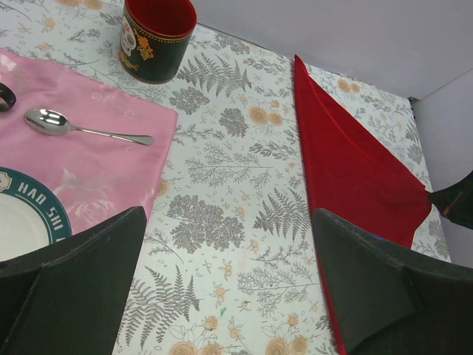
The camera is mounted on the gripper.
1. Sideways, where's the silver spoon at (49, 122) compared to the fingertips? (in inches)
left: 9.6 inches
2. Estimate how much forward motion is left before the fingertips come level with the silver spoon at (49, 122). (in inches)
approx. 8.8 inches
